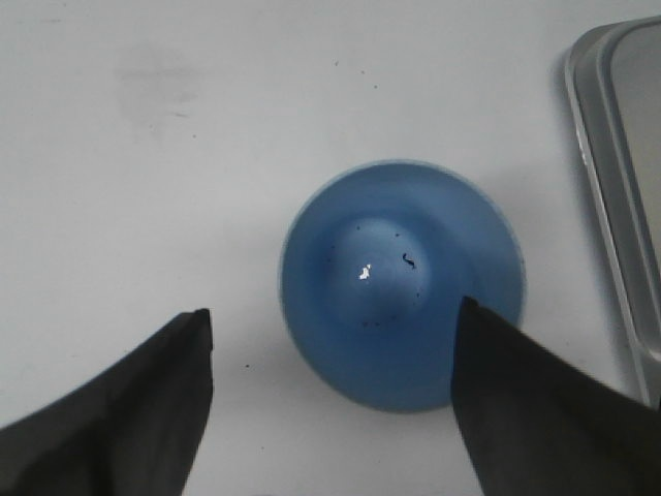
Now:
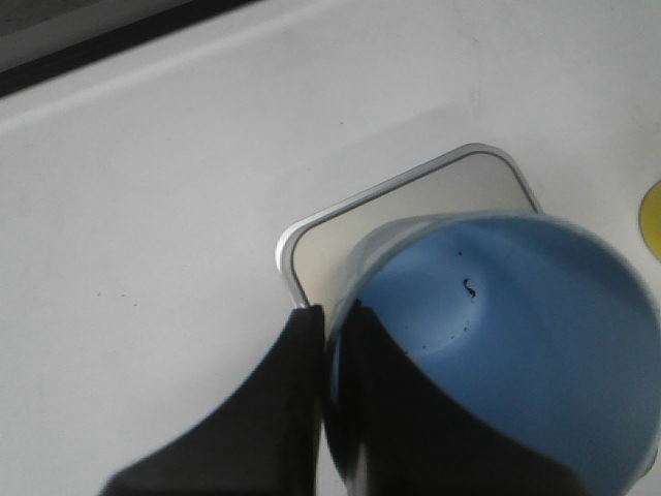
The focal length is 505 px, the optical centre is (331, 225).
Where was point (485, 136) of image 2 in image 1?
out of view
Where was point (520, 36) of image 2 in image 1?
out of view
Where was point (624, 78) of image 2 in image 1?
out of view
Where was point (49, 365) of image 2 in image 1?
[269, 126]
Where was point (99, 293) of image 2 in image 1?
[338, 61]
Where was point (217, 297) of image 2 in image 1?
[471, 100]
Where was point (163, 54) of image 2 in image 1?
out of view
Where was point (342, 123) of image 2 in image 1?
out of view
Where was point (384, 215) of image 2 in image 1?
out of view
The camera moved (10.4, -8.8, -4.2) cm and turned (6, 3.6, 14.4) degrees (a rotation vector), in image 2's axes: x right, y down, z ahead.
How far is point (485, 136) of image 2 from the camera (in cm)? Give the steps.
Same point in image 1: out of view, so can't triangulate
Depth: about 32.2 cm
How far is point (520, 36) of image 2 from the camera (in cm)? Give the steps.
Same point in image 1: out of view, so can't triangulate
Depth: about 33.8 cm
